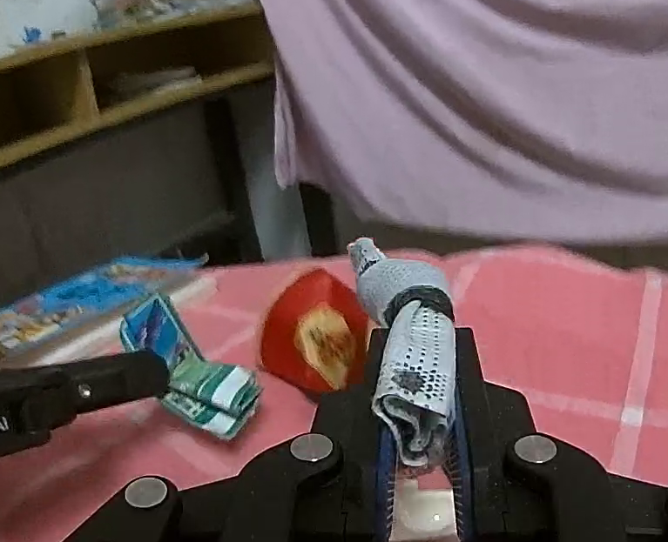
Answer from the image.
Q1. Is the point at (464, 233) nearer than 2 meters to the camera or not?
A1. Yes.

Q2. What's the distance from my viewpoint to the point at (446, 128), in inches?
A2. I'd estimate 37.7 inches.

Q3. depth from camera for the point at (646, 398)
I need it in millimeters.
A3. Close to 200 millimeters.

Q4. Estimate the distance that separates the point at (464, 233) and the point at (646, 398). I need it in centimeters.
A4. Somewhere around 84.2 centimeters.

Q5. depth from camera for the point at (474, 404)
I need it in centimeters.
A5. Roughly 9.1 centimeters from the viewpoint.

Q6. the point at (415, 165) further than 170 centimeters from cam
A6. No.

